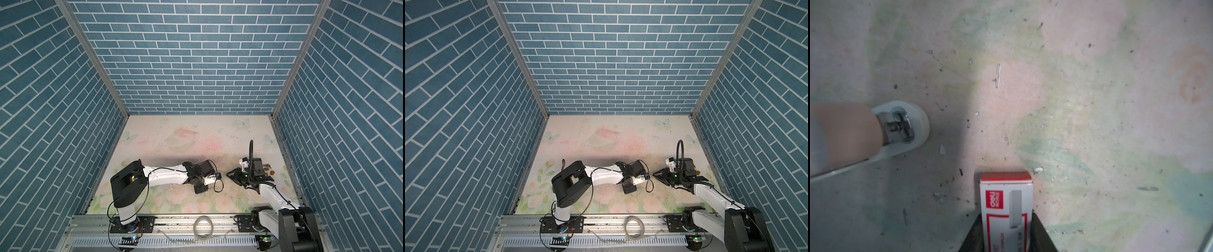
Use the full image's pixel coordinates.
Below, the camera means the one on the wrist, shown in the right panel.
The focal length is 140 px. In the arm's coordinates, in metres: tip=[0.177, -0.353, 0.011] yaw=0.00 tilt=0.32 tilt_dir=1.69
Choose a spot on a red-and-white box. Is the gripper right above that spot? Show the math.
Red-and-white box: at (1006, 190)
Going straight down, the gripper lands at: (1004, 219)
Offset right in the image ≈ 0.001 m
Offset up in the image ≈ 0.025 m
Image right, in the arm's axes = (cos(yaw), sin(yaw)) = (cos(0.00), sin(0.00)) = (1.000, 0.000)
Image up, in the arm's axes = (-sin(yaw), cos(yaw)) = (0.000, 1.000)
Move = offset right · image right + offset up · image up = 0.001 · (1.000, 0.000) + 0.025 · (0.000, 1.000) = (0.001, 0.025) m
Goal = tip + move = (0.177, -0.353) + (0.001, 0.025) = (0.178, -0.328) m
Distance to move = √(0.001² + 0.025²) = 0.025 m
Lined up (within 0.02 m)? 0.025 ≥ 0.02, so no
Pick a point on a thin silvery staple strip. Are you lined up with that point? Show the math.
Thin silvery staple strip: at (998, 75)
Going straight down, the gripper lands at: (1004, 219)
Offset right in the image ≈ -0.004 m
Offset up in the image ≈ 0.085 m
Image right, in the arm's axes = (cos(yaw), sin(yaw)) = (cos(0.00), sin(0.00)) = (1.000, 0.000)
Image up, in the arm's axes = (-sin(yaw), cos(yaw)) = (0.000, 1.000)
Move = offset right · image right + offset up · image up = -0.004 · (1.000, 0.000) + 0.085 · (0.000, 1.000) = (-0.004, 0.085) m
Goal = tip + move = (0.177, -0.353) + (-0.004, 0.085) = (0.173, -0.268) m
Distance to move = √((-0.004)² + 0.085²) = 0.085 m
Lined up (within 0.02 m)? 0.085 ≥ 0.02, so no
